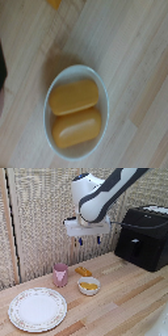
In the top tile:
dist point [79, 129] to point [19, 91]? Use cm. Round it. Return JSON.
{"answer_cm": 11}
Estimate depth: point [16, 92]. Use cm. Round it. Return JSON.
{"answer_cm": 28}
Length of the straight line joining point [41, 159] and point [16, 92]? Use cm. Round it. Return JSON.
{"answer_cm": 10}
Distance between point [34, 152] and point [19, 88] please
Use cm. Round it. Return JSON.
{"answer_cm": 9}
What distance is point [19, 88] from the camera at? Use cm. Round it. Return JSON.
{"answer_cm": 28}
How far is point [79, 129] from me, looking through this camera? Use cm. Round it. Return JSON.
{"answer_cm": 26}
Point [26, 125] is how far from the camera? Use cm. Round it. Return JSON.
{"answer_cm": 29}
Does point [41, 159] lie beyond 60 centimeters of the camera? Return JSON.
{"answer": false}
